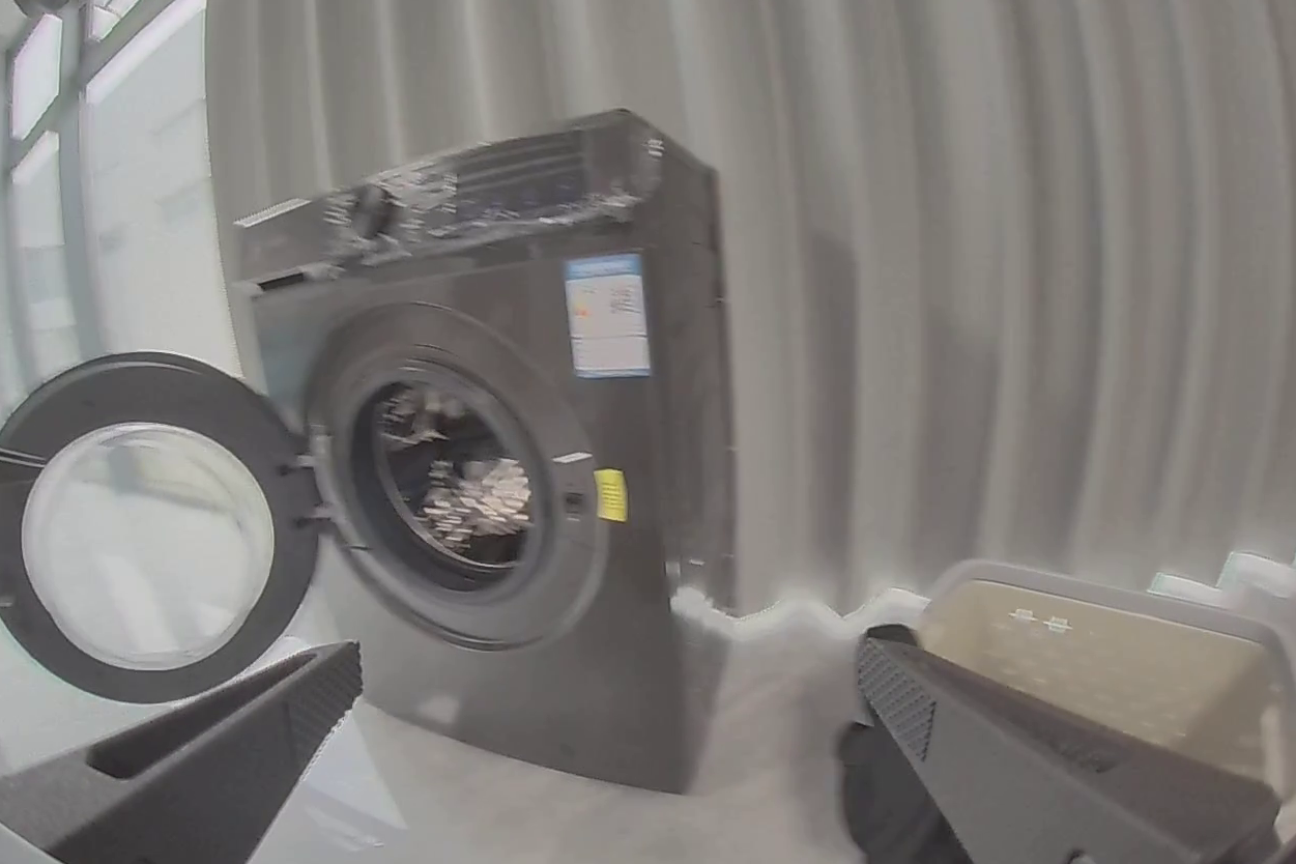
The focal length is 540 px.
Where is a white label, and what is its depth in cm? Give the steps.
Position in the image: (605, 286)
Endpoints: (601, 257), (612, 376)
Size in the image = √((612 - 601)² + (376 - 257)²) = 120 px
Actual size ≈ 10.8 cm
Distance = focal length · actual size / size in the image = 540 · 10.8 / 120 = 48.6 cm
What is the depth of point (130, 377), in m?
0.48
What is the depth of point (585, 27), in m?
0.83
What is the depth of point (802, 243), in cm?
84.6
